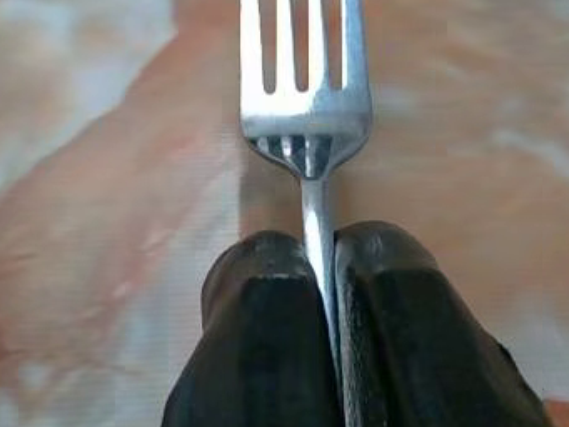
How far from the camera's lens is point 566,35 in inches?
6.95

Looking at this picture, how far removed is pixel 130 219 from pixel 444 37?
0.302 feet

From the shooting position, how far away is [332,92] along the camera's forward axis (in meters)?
0.132

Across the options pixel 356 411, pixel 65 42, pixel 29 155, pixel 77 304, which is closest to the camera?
pixel 356 411

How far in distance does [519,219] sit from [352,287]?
71mm

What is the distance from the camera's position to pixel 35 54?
0.541ft

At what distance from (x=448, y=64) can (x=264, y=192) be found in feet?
0.197

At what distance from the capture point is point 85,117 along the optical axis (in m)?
0.152

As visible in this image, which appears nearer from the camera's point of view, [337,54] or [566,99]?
[337,54]

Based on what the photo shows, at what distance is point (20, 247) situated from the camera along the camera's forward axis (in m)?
0.131

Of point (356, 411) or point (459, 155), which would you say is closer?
point (356, 411)

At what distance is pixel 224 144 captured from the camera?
14.8 centimetres

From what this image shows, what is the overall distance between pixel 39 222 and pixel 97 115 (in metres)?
0.031

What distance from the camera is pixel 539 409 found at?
66mm

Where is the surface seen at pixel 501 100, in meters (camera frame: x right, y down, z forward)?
(0.049, -0.026, 0.161)

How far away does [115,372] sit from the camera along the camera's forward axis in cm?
11.6

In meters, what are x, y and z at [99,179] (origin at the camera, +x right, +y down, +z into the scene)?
(-0.040, -0.007, 0.142)

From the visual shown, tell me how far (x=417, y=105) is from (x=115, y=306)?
0.082 meters

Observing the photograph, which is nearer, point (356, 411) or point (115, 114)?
point (356, 411)

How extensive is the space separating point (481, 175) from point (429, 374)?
9.1cm

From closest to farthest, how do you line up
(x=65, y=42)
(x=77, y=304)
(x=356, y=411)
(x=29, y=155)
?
(x=356, y=411)
(x=77, y=304)
(x=29, y=155)
(x=65, y=42)

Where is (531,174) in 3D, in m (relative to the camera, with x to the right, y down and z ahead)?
(0.052, -0.008, 0.148)

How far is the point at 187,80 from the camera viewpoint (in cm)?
16.0
